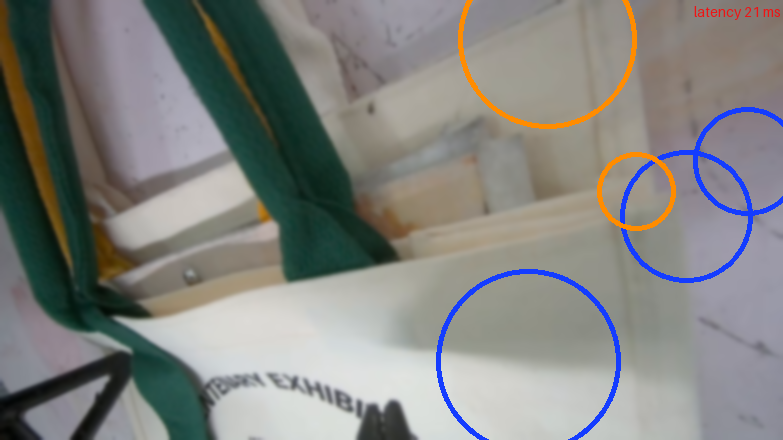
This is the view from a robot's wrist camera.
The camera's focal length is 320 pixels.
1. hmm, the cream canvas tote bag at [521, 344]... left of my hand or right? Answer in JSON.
{"answer": "right"}
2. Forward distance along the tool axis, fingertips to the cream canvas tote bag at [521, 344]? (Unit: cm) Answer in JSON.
{"answer_cm": 0.9}
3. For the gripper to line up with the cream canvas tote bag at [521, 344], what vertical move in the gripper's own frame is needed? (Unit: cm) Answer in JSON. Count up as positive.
{"up_cm": 2.0}
